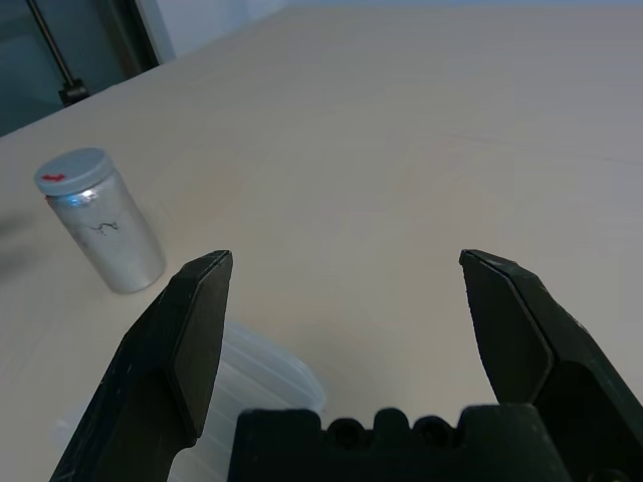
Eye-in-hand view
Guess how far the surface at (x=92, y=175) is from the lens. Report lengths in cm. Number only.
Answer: 27.0
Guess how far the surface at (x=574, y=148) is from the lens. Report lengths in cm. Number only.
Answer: 39.0
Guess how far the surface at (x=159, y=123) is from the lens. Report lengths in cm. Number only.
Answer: 60.2
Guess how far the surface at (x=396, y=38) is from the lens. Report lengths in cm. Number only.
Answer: 75.6
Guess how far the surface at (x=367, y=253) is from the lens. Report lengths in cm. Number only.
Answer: 32.2
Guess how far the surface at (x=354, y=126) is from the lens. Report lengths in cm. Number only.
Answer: 49.9
